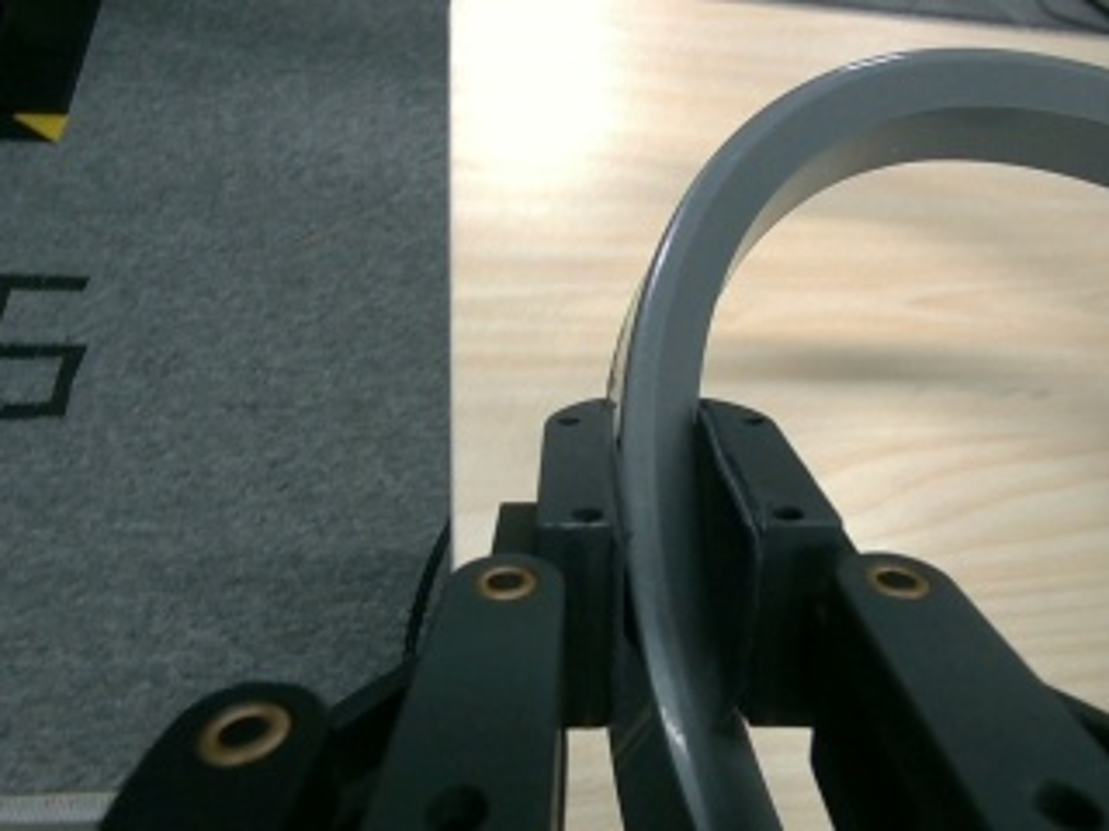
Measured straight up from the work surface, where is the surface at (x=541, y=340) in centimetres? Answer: 0.0
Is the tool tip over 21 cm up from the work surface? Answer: Nope
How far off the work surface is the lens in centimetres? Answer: 19.8
